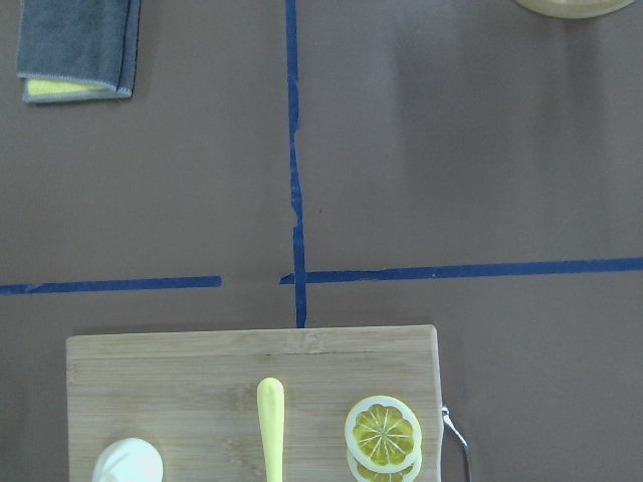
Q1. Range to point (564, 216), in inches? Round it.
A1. Around 15 inches.

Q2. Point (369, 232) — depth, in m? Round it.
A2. Point (369, 232) sits about 0.40 meters away.

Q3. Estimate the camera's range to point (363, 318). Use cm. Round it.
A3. 40 centimeters from the camera.

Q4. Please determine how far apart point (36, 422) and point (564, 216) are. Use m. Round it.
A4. Around 0.51 meters.

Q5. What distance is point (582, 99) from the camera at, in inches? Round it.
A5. 15 inches or so.

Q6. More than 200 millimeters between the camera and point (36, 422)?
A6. Yep.

